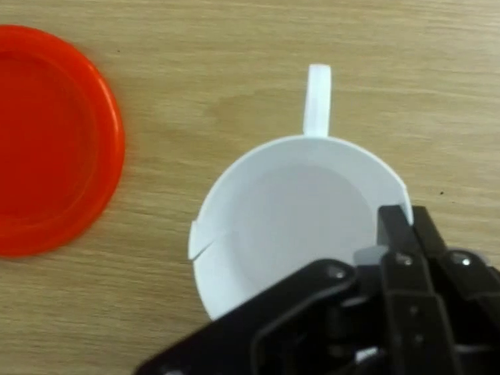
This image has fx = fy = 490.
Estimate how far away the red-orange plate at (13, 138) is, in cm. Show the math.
Physical span: about 13.7 cm
Edge pixels: (9, 25), (9, 256)
Apparent span = 256 - 25 = 231 px
Distance from the camera = focal length * physical span / apparent span = 490 * 13.7 / 231 = 29.1 cm
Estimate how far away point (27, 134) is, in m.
0.29
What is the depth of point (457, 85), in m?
0.29
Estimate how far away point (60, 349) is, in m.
0.30
